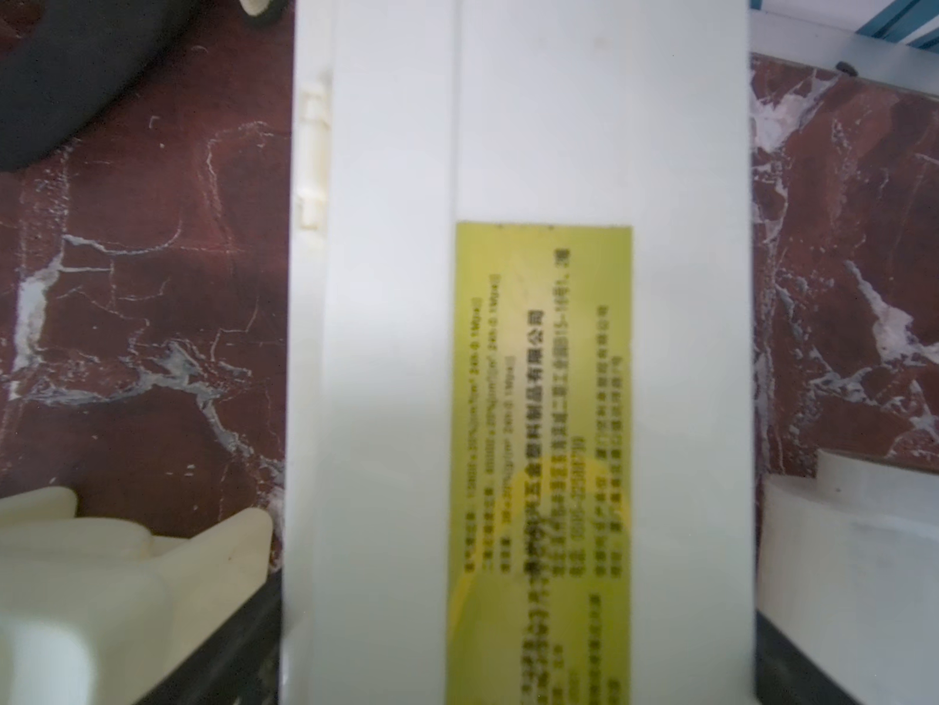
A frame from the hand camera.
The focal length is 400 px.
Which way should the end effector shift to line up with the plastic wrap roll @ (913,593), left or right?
right
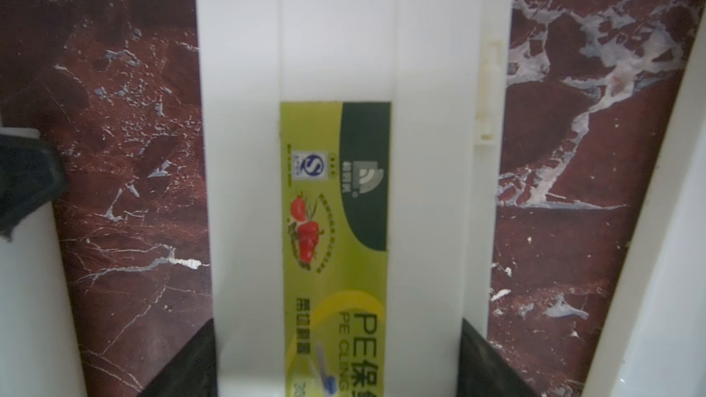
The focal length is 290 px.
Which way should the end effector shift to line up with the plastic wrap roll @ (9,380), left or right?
left
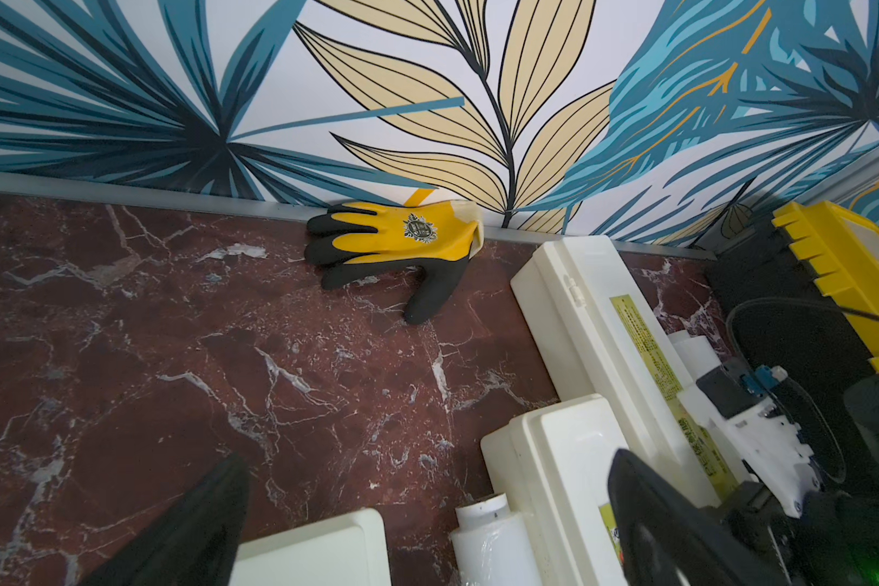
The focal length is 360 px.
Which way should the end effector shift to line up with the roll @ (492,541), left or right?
right
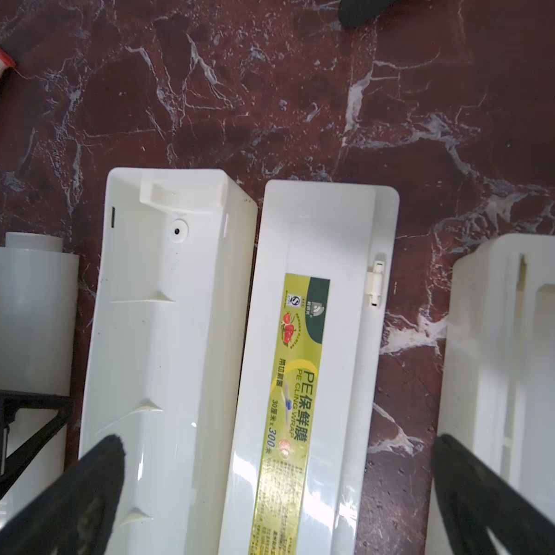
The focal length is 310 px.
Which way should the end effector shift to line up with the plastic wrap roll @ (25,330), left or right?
left
